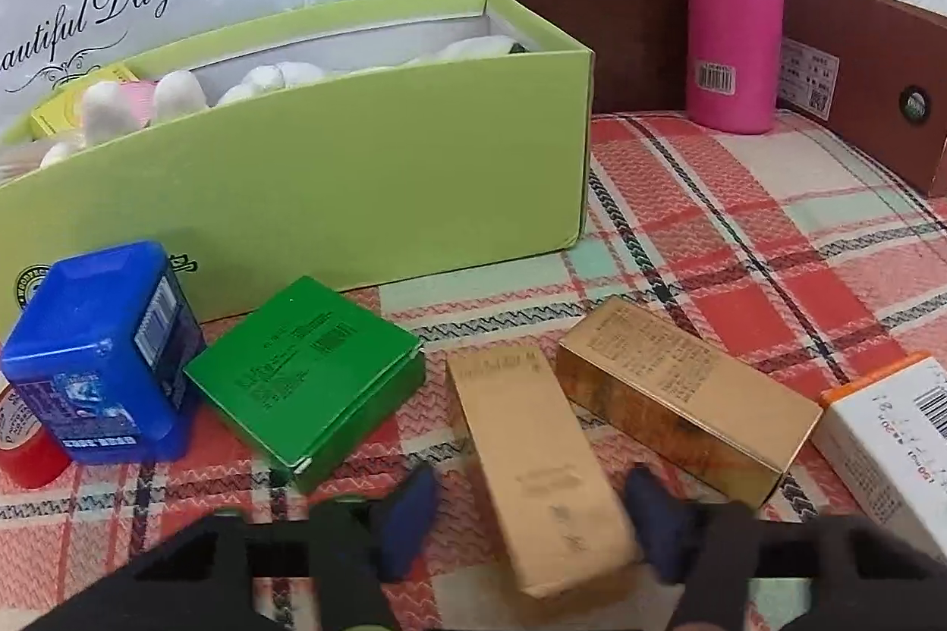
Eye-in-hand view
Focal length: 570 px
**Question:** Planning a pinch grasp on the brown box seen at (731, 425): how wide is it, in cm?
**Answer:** Approx. 3.7 centimetres

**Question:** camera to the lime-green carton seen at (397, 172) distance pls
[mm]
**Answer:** Approx. 189 millimetres

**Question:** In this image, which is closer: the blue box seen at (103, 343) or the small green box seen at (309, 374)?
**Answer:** The blue box

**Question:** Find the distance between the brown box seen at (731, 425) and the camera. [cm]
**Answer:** Approx. 15.3 centimetres

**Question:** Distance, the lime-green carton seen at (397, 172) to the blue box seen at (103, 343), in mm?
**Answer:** Approx. 114 millimetres

